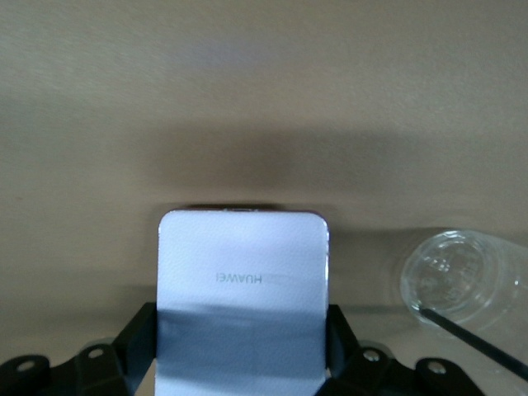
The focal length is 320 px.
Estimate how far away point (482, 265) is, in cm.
18.7
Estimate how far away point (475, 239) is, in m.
0.182
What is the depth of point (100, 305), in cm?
16.3
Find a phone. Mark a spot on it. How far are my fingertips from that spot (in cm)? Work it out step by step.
Where the fingertips would meet: at (245, 315), depth ≈ 16.4 cm
Phone: at (242, 274), depth ≈ 13.6 cm
Forward = object depth - fingertip depth = 13.6 - 16.4 = -2.8 cm
Right of the fingertips ≈ 0.1 cm
Down from the fingertips ≈ -2.8 cm
Distance = √(forward² + right² + down²) = √((-2.8)² + 0.1² + (-2.8)²) = 4.0 cm
